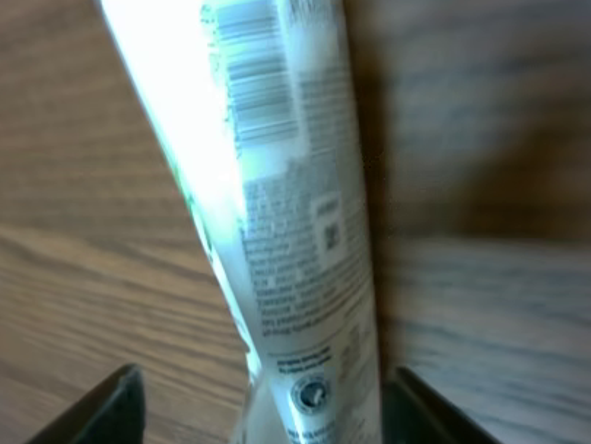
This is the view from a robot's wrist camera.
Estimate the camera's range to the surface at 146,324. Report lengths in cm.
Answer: 17 cm
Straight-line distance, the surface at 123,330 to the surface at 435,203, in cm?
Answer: 12 cm
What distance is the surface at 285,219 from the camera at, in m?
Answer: 0.08 m
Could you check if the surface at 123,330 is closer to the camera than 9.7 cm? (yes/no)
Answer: no
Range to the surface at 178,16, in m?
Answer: 0.07 m
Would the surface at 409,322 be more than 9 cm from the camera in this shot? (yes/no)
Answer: yes
